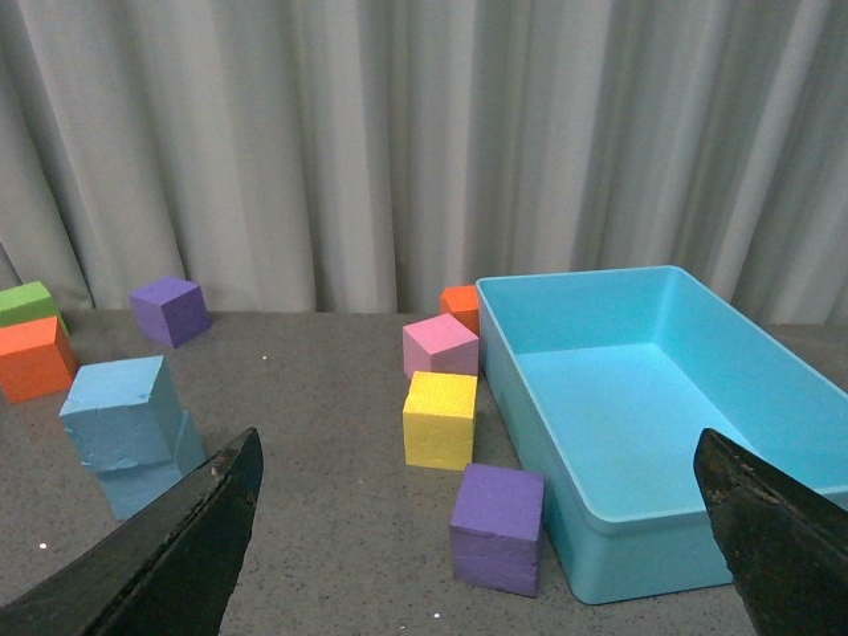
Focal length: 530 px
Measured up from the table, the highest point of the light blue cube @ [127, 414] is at one hundred nineteen millimetres.
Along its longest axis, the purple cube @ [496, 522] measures eighty-two millimetres.
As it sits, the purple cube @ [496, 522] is sixty-three millimetres tall.
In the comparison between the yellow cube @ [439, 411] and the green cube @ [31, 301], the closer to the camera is the yellow cube.
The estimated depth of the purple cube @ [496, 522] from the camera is three hundred forty-five millimetres.
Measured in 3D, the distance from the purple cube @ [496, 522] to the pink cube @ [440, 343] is two hundred twenty millimetres.
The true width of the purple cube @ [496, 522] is fifty-eight millimetres.
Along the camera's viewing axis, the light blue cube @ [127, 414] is three hundred seventy-two millimetres out.
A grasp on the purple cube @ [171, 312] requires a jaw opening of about eighty-three millimetres.
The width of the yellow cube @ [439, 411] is fifty-nine millimetres.
